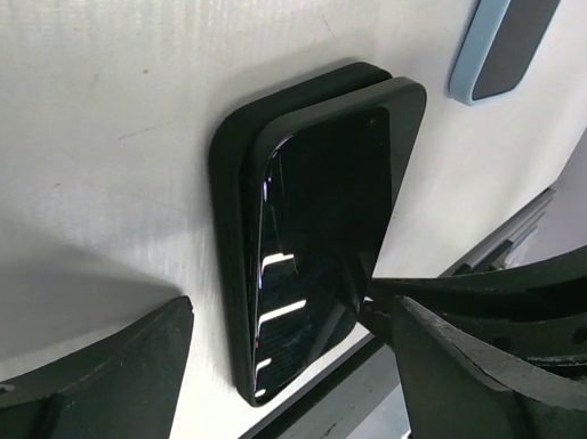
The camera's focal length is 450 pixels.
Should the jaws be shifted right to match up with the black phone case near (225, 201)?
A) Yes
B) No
B)

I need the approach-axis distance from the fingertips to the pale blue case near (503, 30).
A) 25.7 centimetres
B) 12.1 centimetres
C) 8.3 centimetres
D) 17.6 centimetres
B)

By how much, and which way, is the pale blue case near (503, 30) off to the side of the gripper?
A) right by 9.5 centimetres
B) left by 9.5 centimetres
A)

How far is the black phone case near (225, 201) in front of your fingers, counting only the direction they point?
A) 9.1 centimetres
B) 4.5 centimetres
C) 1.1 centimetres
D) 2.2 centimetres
C)

